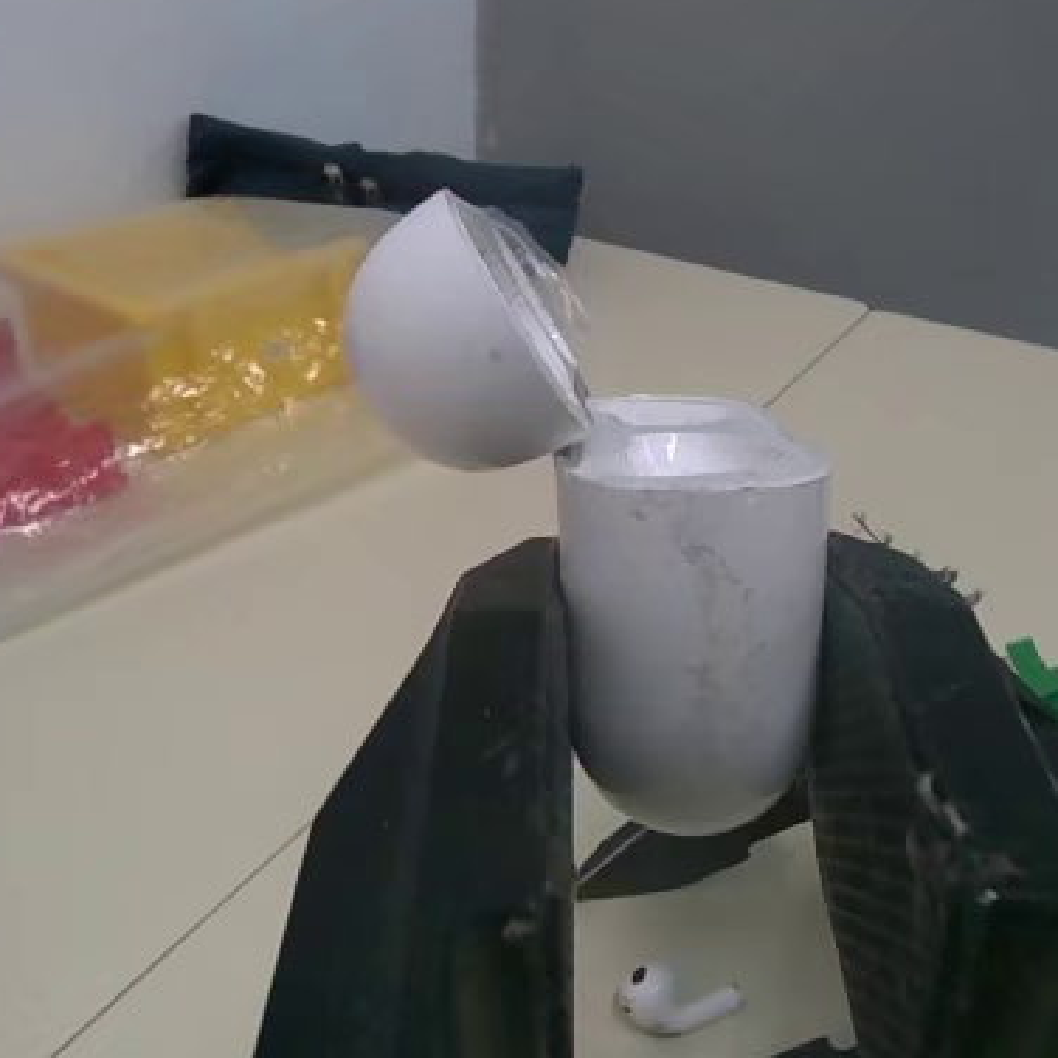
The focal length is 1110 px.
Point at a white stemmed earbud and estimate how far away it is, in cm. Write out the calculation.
Position in the image: (651, 1003)
Edge pixels: (621, 988), (721, 1018)
Apparent span = sqrt((721 - 621)^2 + (1018 - 988)^2) = 104 px
Real span ≈ 2.6 cm
Depth = focal length * real span / apparent span = 1110 * 2.6 / 104 = 27.8 cm
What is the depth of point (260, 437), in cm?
49.6
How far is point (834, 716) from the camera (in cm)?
8.0
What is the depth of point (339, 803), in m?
0.07
